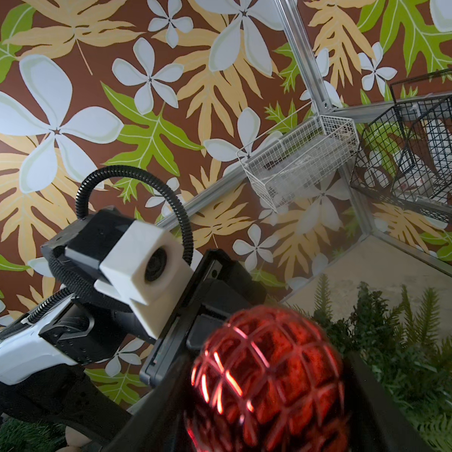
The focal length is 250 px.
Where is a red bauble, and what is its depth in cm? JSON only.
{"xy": [267, 383], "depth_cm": 6.7}
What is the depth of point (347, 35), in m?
0.521
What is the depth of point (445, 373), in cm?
17.4
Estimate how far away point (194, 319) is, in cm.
17.4
